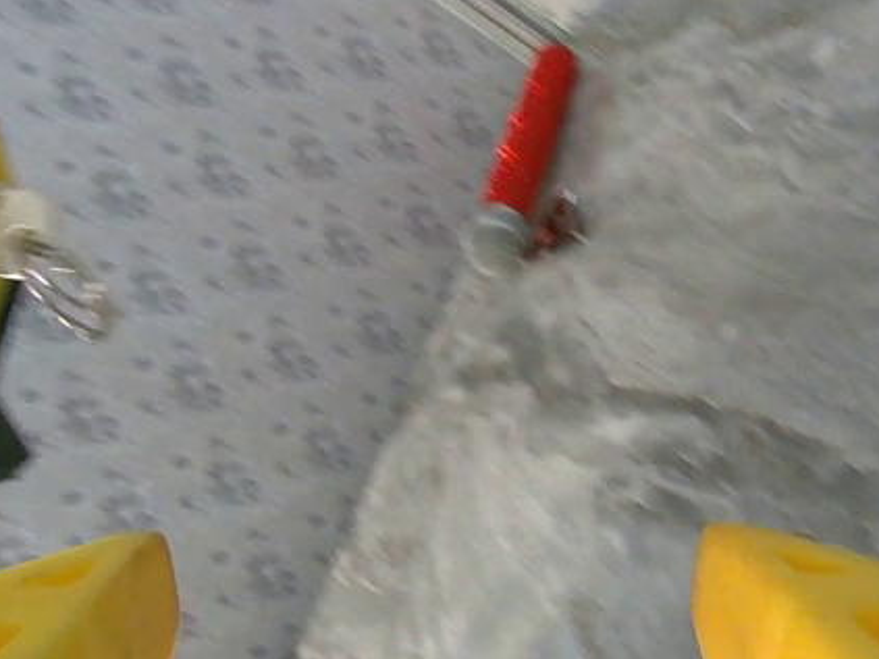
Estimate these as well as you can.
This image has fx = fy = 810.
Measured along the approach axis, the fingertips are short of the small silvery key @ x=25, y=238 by 6.9 centimeters.
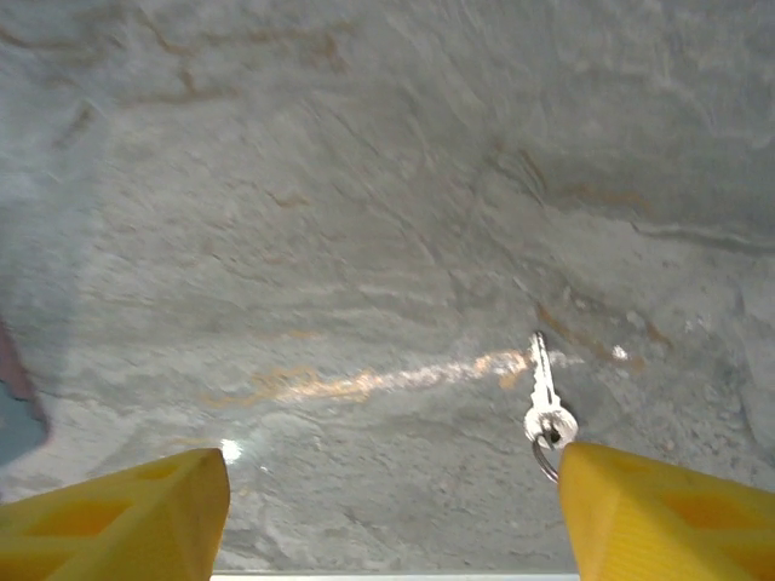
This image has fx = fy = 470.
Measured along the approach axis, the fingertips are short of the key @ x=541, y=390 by 5.4 centimeters.
